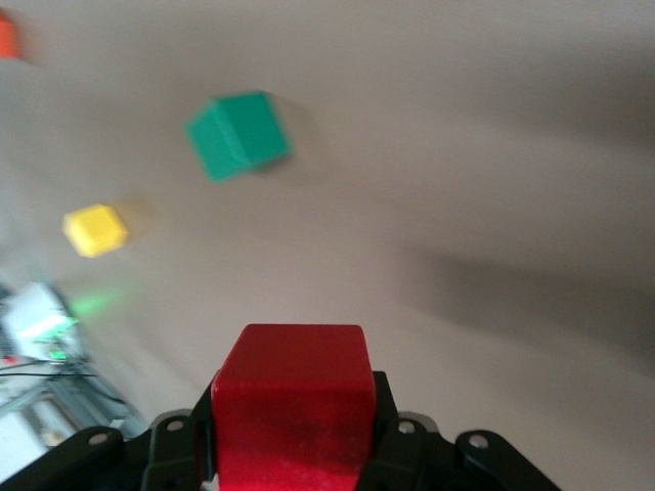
What distance is the green cube from the camera at?
27.9 cm
Hey, how wide's the green cube?
6.7 cm
Depth reading at the red block?
12.5 cm
distance the green cube at (237,134) and the red block at (291,390)
20.5 cm
